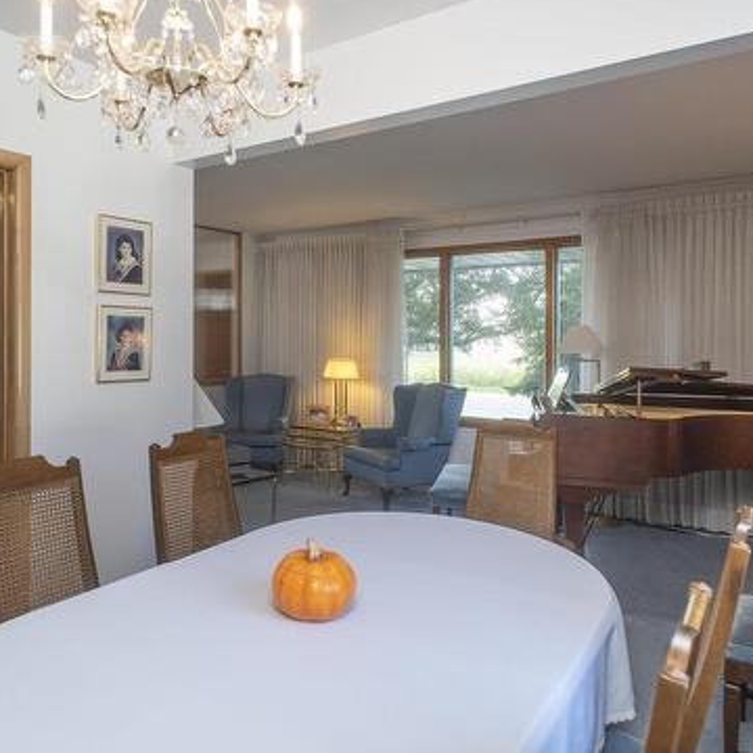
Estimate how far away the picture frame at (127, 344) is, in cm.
311.7
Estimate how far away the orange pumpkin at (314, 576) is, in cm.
139.0
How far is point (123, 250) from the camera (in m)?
3.113
